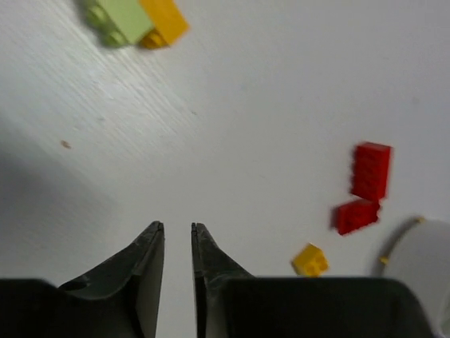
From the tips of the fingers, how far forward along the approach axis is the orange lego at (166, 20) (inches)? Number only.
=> 4.9
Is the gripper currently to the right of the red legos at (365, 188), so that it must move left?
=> no
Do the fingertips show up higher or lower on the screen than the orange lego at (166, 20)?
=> lower
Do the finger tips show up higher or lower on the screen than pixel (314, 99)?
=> lower
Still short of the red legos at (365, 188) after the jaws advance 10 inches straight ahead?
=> no
